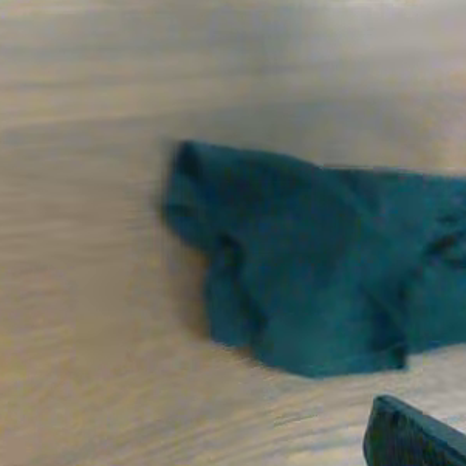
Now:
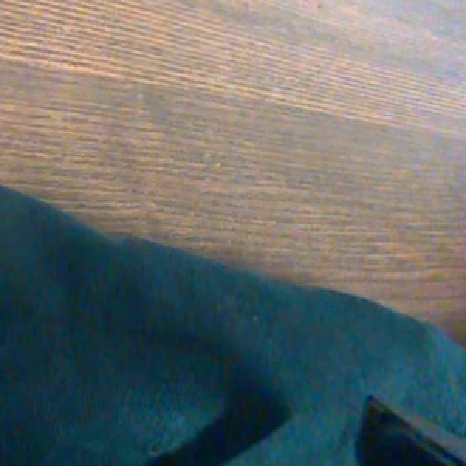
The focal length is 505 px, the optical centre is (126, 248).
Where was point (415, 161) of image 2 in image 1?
[174, 128]
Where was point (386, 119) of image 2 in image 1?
[154, 110]
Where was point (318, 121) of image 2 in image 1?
[106, 122]
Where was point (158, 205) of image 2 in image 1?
[14, 176]
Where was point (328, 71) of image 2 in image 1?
[116, 95]
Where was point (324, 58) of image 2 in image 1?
[113, 89]
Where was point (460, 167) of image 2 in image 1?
[209, 124]
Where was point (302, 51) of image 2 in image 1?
[99, 89]
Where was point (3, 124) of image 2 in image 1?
out of view
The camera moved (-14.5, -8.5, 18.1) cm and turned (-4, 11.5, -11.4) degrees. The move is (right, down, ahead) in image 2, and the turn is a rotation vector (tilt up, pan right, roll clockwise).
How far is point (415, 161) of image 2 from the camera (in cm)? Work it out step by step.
In image 1: (174, 128)
Lens distortion: small
With the camera's turn undone = (174, 128) rotated by (4, -11.5, 11.4) degrees = (100, 93)
Disparity in x = 100 - 415 = -315 px
Pixels from centre = 100 - 126 = -26 px
Depth = (focal length × move right - pixels from centre × move ahead) / disparity = (505 × (-14.5) - (-26) × 18.1) / (-315) = (-7322.5 - (-470.6)) / (-315) = -6851.9 / (-315) = 21.8 cm
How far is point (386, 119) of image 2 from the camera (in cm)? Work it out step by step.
In image 1: (154, 110)
Lens distortion: small
With the camera's turn undone = (154, 110) rotated by (4, -11.5, 11.4) degrees = (83, 69)
Disparity in x = 83 - 386 = -303 px
Pixels from centre = 83 - 126 = -43 px
Depth = (focal length × move right - pixels from centre × move ahead) / disparity = (505 × (-14.5) - (-43) × 18.1) / (-303) = (-7322.5 - (-778.3)) / (-303) = -6544.2 / (-303) = 21.6 cm
